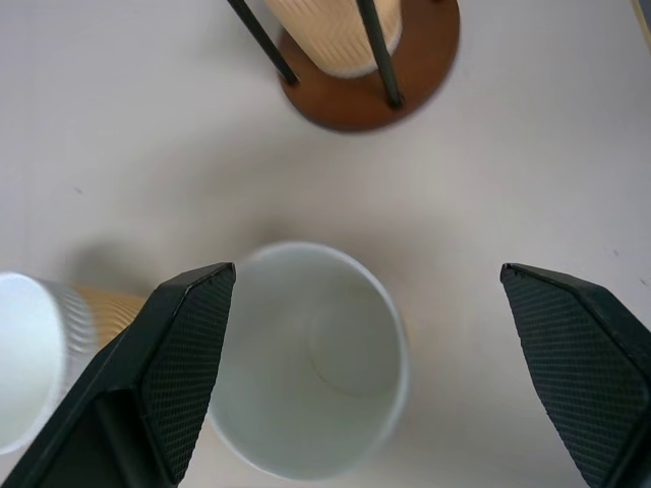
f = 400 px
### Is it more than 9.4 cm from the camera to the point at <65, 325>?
Yes

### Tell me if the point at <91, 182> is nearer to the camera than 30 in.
Yes

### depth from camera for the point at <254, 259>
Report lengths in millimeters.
Around 136 mm.

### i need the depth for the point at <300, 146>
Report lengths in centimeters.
Roughly 24.6 cm from the viewpoint.

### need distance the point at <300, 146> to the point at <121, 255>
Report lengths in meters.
It's about 0.150 m.

